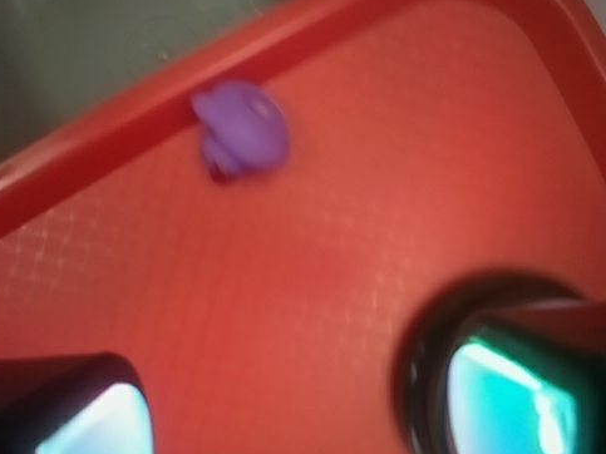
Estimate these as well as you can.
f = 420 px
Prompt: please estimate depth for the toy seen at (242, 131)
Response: 12.5 cm

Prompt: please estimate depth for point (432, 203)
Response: 15.6 cm

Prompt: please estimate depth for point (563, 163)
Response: 16.0 cm

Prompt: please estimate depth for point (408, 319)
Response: 15.3 cm

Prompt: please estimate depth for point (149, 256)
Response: 14.7 cm

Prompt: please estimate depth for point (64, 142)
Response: 13.2 cm

